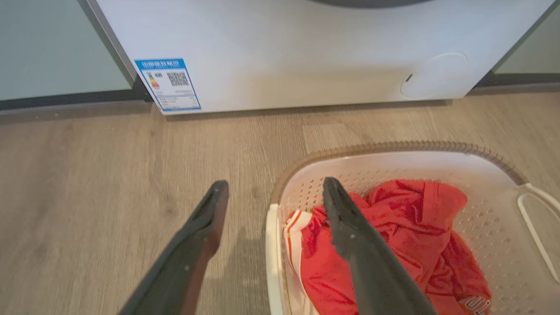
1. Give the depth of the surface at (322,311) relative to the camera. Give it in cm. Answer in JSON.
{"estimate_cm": 26.6}
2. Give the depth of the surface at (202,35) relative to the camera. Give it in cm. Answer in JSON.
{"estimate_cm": 29.4}
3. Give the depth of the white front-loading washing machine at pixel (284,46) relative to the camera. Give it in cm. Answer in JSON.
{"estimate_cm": 32.0}
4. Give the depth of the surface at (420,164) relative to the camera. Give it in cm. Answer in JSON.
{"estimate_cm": 28.8}
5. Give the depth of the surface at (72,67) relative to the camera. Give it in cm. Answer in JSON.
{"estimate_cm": 32.7}
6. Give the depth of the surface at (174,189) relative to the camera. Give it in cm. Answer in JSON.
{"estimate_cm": 39.2}
